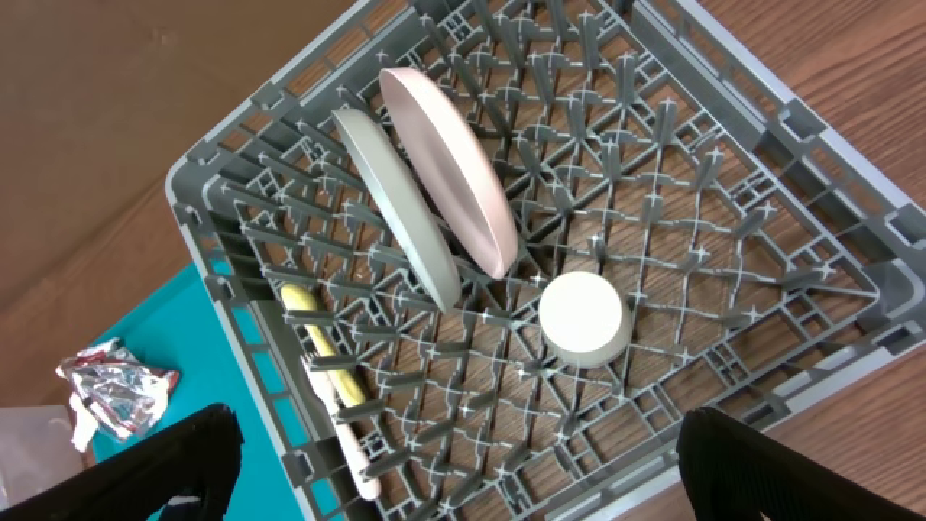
Distance, please: fingertips to the whitish-pink plate @ (449, 158).
[A] 0.440 m [B] 0.220 m
[B]
Distance, please: fingertips to the yellow utensil @ (297, 297).
[A] 2.067 m [B] 0.949 m [C] 0.436 m [D] 0.200 m
[C]
